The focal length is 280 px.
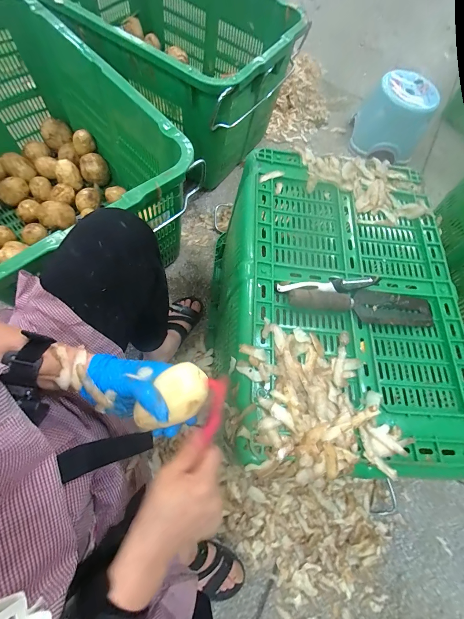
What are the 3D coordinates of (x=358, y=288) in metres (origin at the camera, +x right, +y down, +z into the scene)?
(0.208, -0.034, 0.461)

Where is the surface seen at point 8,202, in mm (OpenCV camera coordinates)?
(-631, -302, 790)

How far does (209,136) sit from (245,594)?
3.469 feet

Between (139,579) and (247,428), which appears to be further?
(247,428)

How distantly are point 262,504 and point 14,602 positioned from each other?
52.9 centimetres

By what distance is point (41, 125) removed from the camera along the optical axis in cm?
82.1

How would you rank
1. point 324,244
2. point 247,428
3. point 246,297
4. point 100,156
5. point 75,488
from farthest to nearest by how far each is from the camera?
point 100,156 > point 324,244 > point 246,297 > point 247,428 > point 75,488

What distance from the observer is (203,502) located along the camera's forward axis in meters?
0.275

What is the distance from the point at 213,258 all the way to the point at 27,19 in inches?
26.25

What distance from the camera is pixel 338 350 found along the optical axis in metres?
0.433

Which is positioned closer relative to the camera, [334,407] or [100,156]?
[334,407]

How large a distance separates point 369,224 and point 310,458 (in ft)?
1.385

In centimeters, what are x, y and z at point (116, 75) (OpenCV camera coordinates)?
(-22.8, -46.2, 55.2)

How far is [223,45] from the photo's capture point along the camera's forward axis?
2.926ft

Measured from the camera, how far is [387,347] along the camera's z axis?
445mm

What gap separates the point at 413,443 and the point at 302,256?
0.324m

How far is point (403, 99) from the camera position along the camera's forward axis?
88.8 centimetres

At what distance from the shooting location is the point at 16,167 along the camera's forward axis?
786 mm

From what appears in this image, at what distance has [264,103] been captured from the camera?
2.599 ft

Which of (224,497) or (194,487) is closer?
(194,487)

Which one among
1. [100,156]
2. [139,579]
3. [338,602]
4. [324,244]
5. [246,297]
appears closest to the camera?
[139,579]

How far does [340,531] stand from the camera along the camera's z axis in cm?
63.4

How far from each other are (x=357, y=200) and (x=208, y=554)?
2.461 ft
